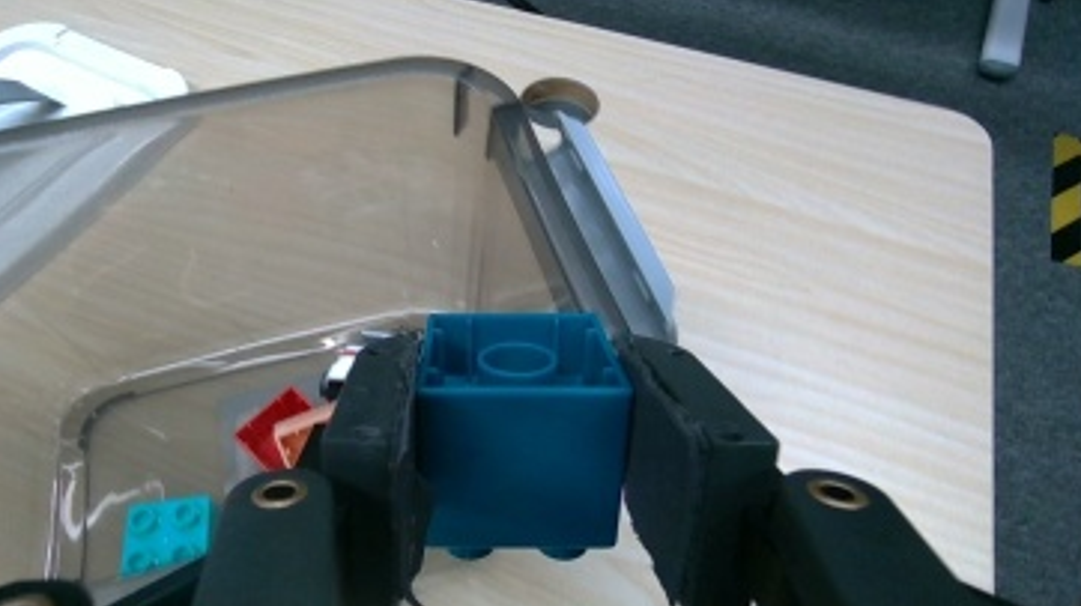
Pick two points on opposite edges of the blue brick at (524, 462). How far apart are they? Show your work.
Physical span ≈ 3.5 cm
Edge pixels: (524, 314), (524, 544)
Apparent span = 544 − 314 = 230 px
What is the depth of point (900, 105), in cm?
40.3
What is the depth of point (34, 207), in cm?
23.0
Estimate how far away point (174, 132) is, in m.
0.22
